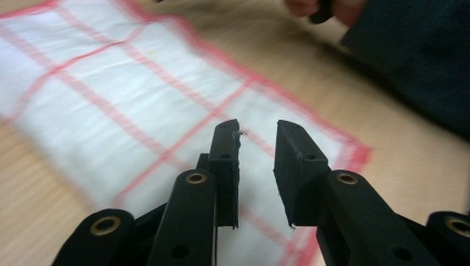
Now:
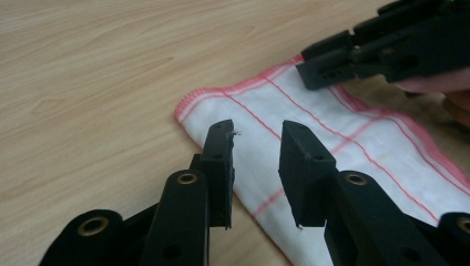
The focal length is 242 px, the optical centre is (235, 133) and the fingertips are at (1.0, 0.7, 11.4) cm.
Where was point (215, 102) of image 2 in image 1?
out of view
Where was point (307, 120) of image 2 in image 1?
[78, 35]
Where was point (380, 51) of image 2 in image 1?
out of view
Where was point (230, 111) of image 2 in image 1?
out of view
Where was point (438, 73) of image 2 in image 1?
out of view
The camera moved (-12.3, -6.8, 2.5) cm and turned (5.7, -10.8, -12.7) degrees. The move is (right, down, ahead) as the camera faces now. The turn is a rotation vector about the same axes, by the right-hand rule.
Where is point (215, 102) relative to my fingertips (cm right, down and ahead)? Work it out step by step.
In image 1: out of view, so can't triangulate
Depth ≈ 16.8 cm
Right of the camera = (x - centre x) * depth / focal length = (215 - 235) * 16.8 / 242 = -1.4 cm
Down from the camera = (y - centre y) * depth / focal length = (102 - 133) * 16.8 / 242 = -2.2 cm
Offset = (right, down, depth) - fingertips = (-1.4, -2.2, 16.8) - (1.0, 0.7, 11.4) = (-2.4, -2.9, 5.4) cm
Would closing now pinch that exact spot? no
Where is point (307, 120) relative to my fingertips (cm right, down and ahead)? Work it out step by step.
In image 1: (78, 35)
Lens distortion: small
Without the rotation = (78, 35) rotated by (-5.7, 10.8, 12.7) degrees = (159, 46)
Disparity in x = 159 - 307 = -148 px
Pixels from centre = 159 - 235 = -76 px
Depth = (focal length * move right - pixels from centre * move ahead) / disparity = (242 * (-12.3) - (-76) * 2.5) / (-148) = (-2976.6 - (-190)) / (-148) = -2786.6 / (-148) = 18.8 cm
Right of the camera = (x - centre x) * depth / focal length = (307 - 235) * 18.8 / 242 = 5.6 cm
Down from the camera = (y - centre y) * depth / focal length = (120 - 133) * 18.8 / 242 = -1.0 cm
Offset = (right, down, depth) - fingertips = (5.6, -1.0, 18.8) - (1.0, 0.7, 11.4) = (4.6, -1.7, 7.4) cm
Would closing now pinch that exact spot? no
